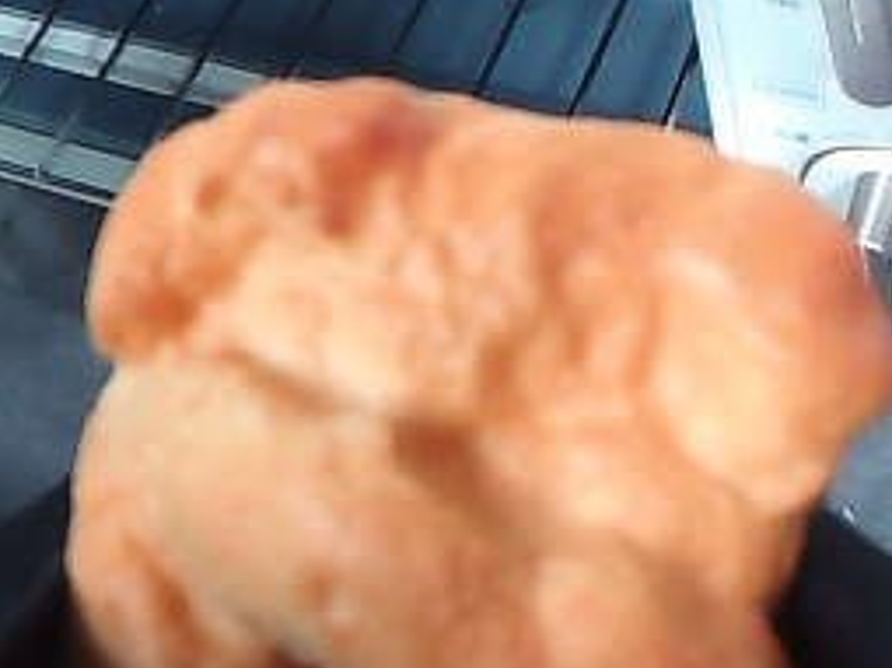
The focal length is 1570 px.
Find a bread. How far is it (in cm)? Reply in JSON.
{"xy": [459, 505], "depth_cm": 9.2}
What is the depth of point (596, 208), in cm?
10.2
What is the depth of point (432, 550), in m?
0.089
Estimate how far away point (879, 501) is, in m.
0.353
